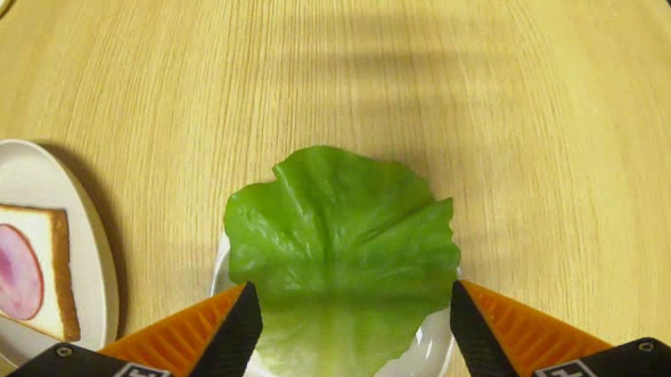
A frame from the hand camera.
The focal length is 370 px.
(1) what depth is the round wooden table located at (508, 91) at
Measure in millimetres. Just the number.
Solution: 228
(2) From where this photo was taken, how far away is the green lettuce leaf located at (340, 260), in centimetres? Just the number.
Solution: 18
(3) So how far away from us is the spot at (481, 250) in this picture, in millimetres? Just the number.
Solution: 206
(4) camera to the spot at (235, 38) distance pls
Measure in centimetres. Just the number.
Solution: 25
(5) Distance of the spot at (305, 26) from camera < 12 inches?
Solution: Yes.
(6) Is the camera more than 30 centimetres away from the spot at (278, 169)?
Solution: No.
